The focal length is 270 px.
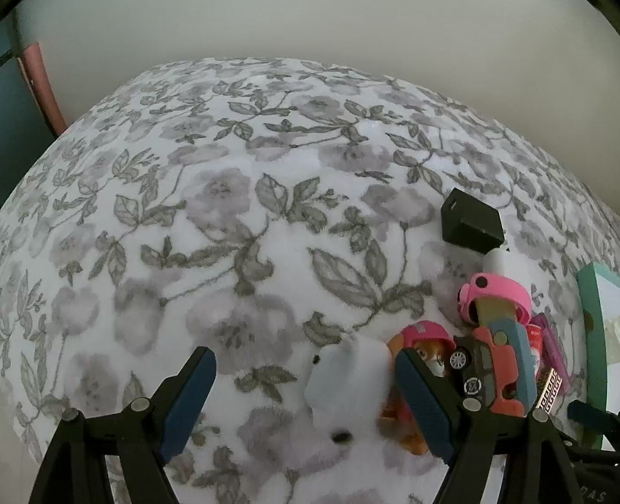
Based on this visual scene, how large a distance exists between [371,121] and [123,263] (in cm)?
30.5

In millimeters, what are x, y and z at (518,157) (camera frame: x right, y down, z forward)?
(322, -157, 302)

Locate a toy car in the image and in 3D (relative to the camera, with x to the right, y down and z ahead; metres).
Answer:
(479, 368), at (0.098, 0.064, 0.120)

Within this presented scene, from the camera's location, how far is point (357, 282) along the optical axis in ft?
0.597

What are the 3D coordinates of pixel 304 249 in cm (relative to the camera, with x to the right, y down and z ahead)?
(-0.4, -0.2, 19.4)

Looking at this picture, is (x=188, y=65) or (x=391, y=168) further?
(x=188, y=65)

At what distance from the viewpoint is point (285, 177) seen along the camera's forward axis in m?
0.231

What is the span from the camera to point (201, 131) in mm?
278

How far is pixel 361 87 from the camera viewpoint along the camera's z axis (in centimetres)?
35.4

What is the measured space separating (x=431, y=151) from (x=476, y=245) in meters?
0.134

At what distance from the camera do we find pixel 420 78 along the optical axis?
0.391 meters

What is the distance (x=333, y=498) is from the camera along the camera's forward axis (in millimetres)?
106

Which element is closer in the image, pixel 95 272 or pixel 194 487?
pixel 194 487

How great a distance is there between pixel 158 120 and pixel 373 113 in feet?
0.964

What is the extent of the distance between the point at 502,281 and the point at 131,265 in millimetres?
269

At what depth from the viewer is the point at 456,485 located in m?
0.036

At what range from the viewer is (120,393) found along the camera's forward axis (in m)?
0.129

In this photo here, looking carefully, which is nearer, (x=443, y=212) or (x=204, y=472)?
(x=204, y=472)
